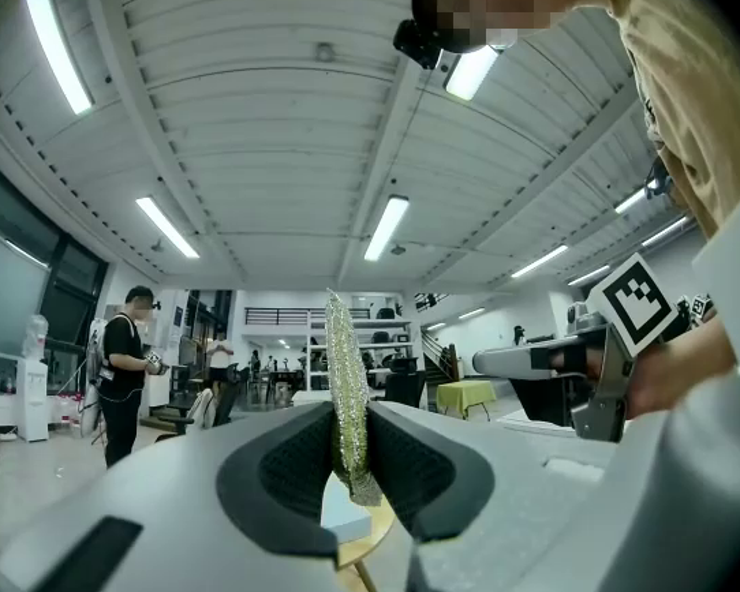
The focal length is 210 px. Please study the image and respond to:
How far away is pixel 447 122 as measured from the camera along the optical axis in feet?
5.191

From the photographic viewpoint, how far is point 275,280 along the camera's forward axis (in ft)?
13.898

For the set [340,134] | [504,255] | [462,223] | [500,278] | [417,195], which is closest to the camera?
[340,134]

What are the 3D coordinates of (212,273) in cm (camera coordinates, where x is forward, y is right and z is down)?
(376.1, -338.0, -50.1)

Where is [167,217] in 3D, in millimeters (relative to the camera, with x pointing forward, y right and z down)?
(1641, -2244, -900)

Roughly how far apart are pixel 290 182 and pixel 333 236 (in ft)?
3.928

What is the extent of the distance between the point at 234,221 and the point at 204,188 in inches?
26.21

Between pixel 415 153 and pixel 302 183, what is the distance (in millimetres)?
1282

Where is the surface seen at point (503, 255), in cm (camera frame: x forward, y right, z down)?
(418.5, 294.9, -89.2)

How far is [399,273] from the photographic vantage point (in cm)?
474.1

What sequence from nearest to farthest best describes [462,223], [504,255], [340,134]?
[340,134] → [462,223] → [504,255]

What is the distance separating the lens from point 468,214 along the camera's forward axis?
114.76 inches

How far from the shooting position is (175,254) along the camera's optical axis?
291.4 cm

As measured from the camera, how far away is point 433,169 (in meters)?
2.127

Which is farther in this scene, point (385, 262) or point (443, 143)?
point (385, 262)

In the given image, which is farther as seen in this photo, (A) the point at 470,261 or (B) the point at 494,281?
(B) the point at 494,281

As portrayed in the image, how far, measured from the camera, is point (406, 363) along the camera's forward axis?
2227 mm

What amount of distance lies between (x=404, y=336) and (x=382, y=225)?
2439 millimetres

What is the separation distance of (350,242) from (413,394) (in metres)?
2.190

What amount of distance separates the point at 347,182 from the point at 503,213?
2363mm

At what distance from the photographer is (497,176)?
7.219 ft

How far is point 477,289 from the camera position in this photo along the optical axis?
18.001ft
